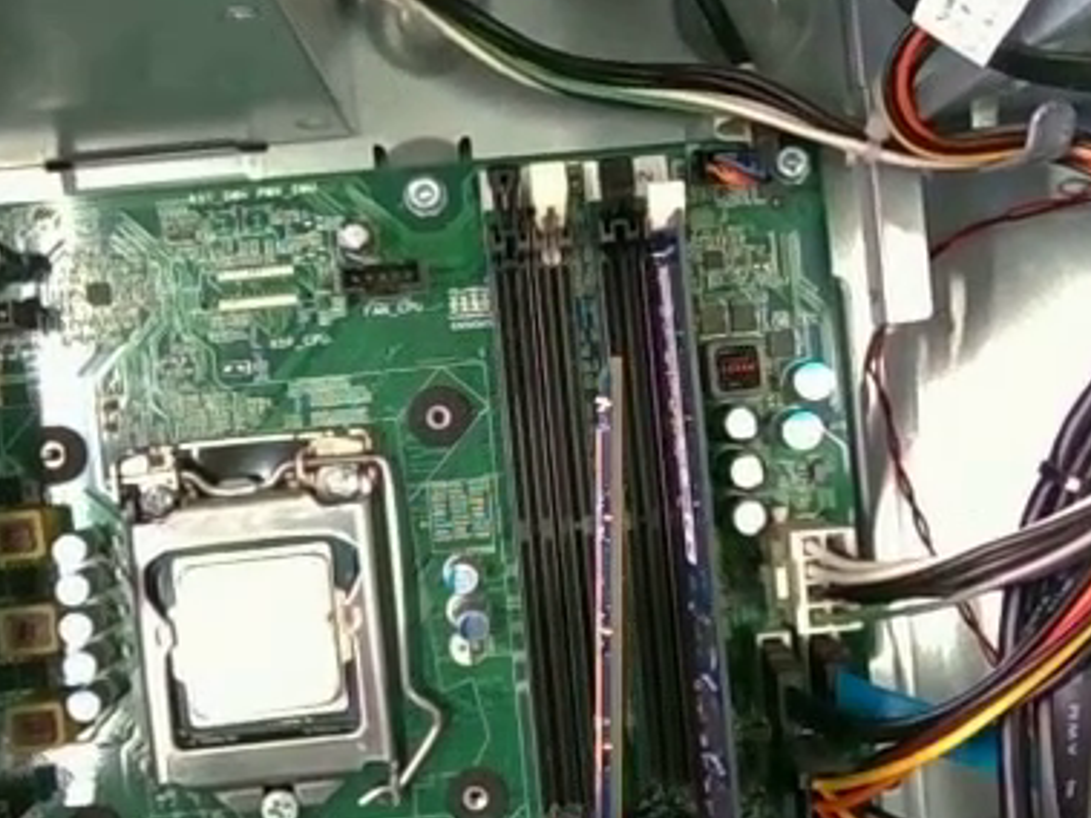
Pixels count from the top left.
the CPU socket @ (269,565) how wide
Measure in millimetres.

49 millimetres or so.

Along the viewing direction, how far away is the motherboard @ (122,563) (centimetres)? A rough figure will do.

22 centimetres from the camera.

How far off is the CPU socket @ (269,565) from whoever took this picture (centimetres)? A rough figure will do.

I'd estimate 22 centimetres.

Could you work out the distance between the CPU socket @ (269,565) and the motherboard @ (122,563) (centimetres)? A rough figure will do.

It comes to 3 centimetres.

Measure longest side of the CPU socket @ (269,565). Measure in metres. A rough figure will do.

0.07 metres, roughly.

